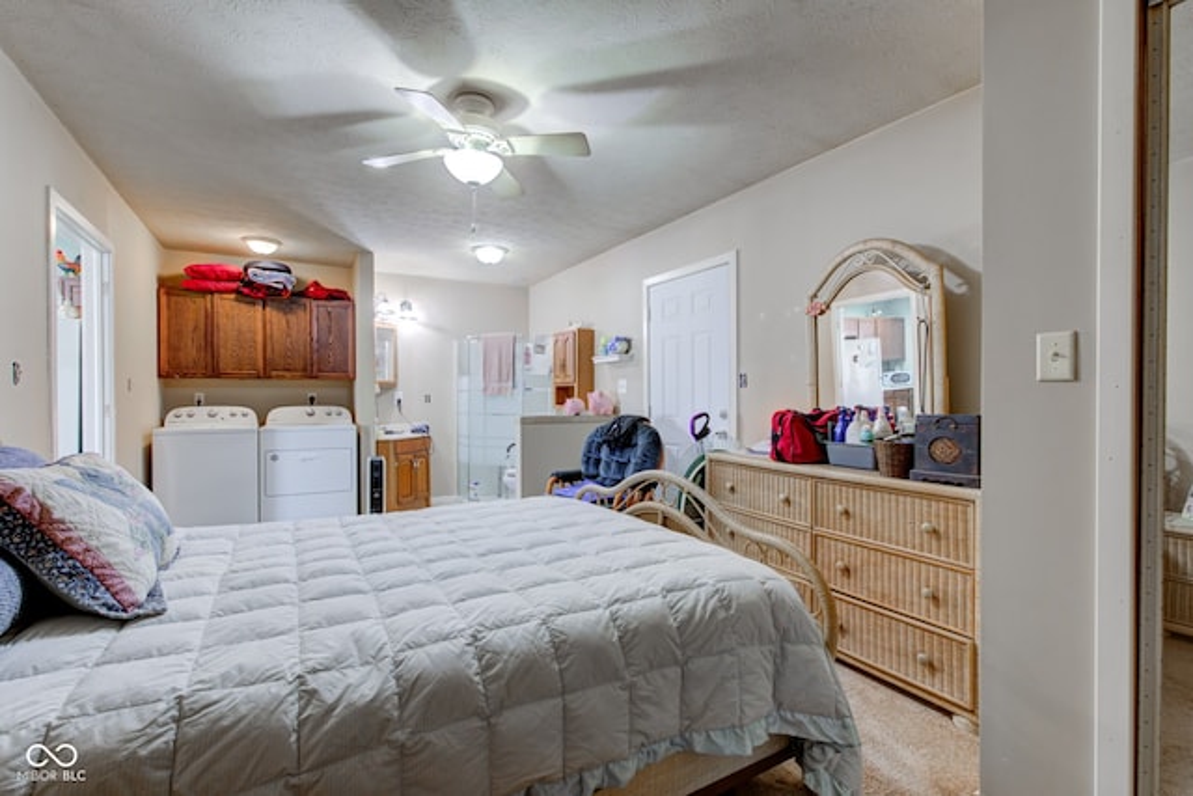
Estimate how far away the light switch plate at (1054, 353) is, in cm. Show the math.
Endpoints: (1056, 331), (1056, 382)
Actual span ≈ 11.7 cm
Apparent span = 382 − 331 = 51 px
Focal length ≈ 550 px
Depth = focal length × actual span / apparent span = 550 × 11.7 / 51 = 126.2 cm
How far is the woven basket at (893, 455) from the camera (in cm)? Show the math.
Endpoints: (892, 436), (892, 477)
Actual span ≈ 16.8 cm
Apparent span = 477 − 436 = 41 px
Depth = focal length × actual span / apparent span = 550 × 16.8 / 41 = 225.4 cm
